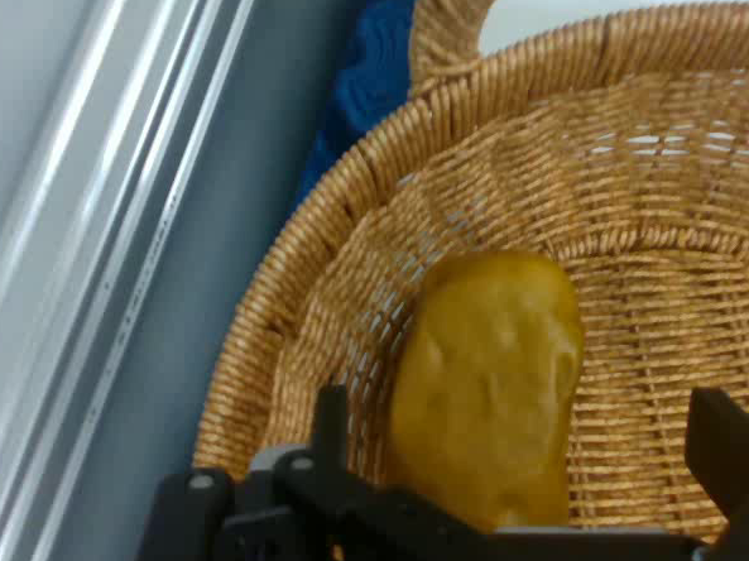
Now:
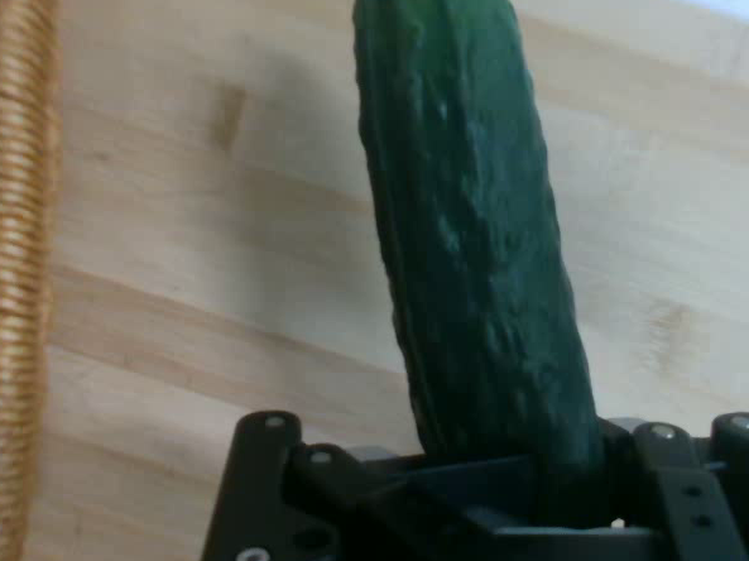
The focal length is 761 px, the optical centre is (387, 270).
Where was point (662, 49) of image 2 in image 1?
out of view
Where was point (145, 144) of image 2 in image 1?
out of view
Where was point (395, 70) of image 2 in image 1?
out of view
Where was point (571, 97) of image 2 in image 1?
out of view
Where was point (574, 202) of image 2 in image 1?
out of view
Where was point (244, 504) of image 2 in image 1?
on the gripper
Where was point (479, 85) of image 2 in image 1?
out of view
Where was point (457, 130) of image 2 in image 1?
out of view
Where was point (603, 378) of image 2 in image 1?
out of view
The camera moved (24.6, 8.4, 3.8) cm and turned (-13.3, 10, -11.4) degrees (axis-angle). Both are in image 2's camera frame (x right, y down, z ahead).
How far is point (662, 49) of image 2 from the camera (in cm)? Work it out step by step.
Match in image 1: out of view, so can't triangulate
Depth ≈ 24.1 cm
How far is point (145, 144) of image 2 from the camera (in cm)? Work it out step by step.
Match in image 1: out of view, so can't triangulate
Depth ≈ 23.6 cm
